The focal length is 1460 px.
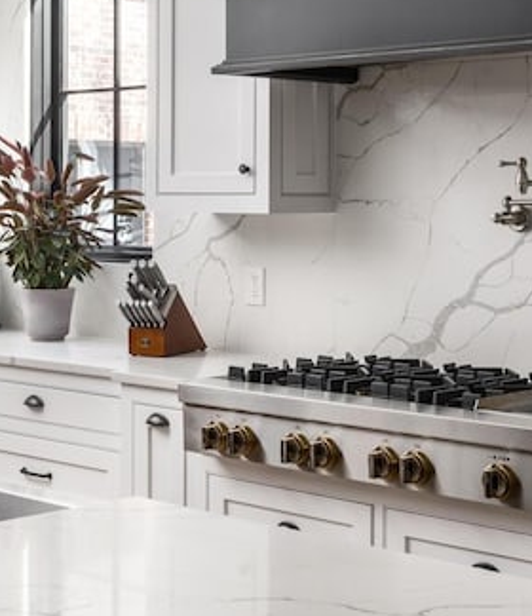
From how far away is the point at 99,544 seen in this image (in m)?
1.98

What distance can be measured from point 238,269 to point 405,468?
4.49 feet

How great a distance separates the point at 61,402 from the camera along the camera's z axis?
13.6 feet

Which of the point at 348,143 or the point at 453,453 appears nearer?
the point at 453,453

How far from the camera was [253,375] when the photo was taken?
3.70 m

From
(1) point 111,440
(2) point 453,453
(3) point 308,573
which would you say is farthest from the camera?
(1) point 111,440

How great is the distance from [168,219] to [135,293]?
419 mm

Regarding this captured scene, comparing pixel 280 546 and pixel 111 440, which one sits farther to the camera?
pixel 111 440

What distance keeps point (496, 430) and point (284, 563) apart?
1.27m

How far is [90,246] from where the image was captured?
4.93 m

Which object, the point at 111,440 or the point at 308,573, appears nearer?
the point at 308,573

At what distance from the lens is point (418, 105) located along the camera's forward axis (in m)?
3.93

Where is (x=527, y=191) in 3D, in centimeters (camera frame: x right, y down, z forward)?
(66, -30, 373)

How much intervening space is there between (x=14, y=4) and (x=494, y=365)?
2375mm

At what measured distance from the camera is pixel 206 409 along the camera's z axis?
362cm

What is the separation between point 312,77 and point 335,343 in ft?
2.55

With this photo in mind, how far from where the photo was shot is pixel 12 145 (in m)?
4.77

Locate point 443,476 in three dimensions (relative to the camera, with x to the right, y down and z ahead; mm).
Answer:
(378, 357, 3173)

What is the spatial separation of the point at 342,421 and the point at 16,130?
2.30 m

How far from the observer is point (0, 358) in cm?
429

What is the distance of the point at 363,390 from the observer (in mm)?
3459

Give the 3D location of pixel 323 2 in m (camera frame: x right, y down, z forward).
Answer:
(0.14, -0.73, 3.46)

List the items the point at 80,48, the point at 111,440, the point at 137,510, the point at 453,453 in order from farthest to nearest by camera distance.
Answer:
the point at 80,48 → the point at 111,440 → the point at 453,453 → the point at 137,510
